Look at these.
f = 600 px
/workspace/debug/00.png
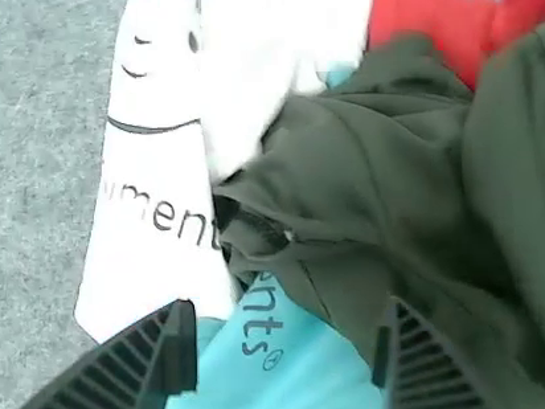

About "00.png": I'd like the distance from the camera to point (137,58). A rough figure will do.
26 cm.
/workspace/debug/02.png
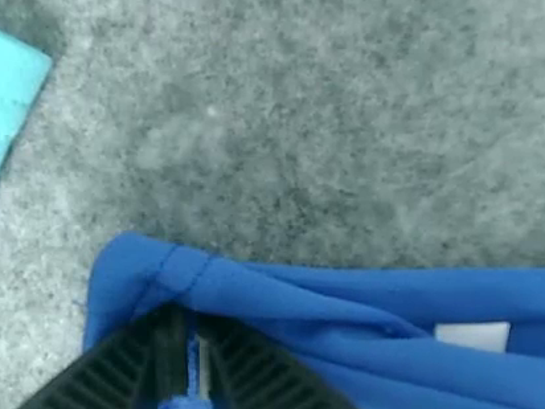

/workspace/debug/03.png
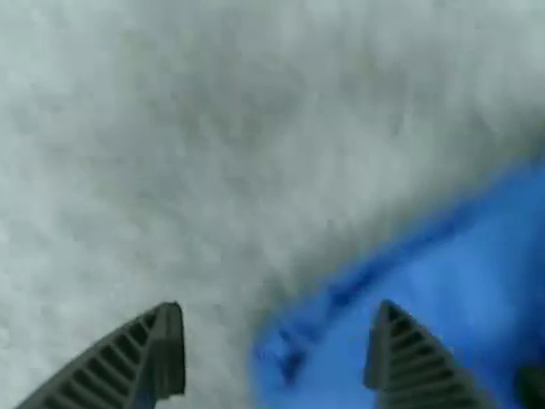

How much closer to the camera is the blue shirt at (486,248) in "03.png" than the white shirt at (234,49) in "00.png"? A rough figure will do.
9 cm.
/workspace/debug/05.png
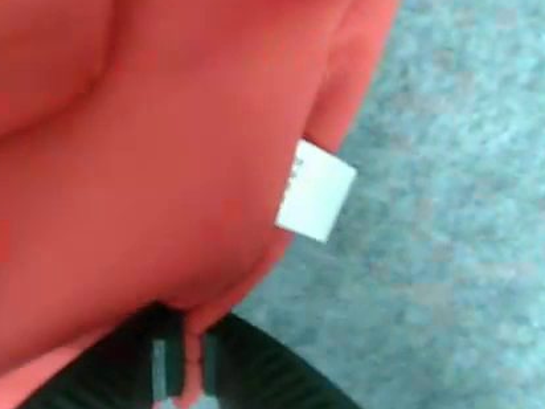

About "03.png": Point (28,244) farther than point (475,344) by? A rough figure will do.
3 cm.
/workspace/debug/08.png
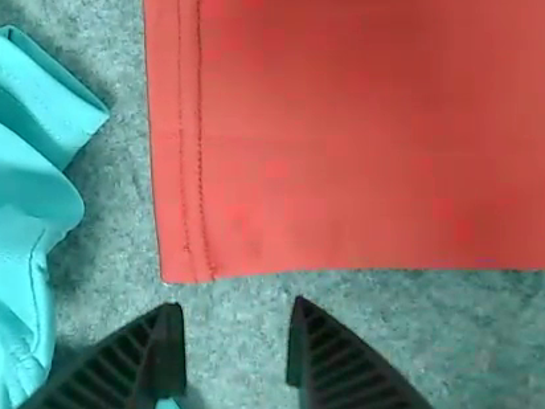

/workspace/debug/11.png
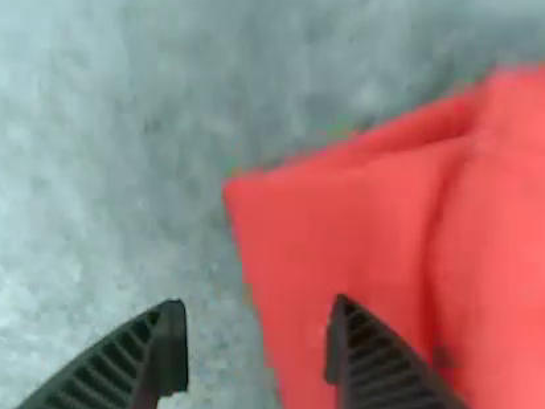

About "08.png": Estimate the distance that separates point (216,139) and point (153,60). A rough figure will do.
4 cm.
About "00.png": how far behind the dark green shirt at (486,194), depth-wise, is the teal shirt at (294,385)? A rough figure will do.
3 cm.
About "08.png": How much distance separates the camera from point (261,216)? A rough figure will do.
22 cm.
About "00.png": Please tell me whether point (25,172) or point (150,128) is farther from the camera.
Point (25,172).
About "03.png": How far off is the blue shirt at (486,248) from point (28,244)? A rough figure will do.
16 cm.
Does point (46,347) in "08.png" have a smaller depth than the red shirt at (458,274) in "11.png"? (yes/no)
No.
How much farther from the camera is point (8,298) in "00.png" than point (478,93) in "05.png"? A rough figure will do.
18 cm.
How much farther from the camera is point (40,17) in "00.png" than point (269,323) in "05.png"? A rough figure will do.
19 cm.
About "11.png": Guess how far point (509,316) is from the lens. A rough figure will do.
11 cm.
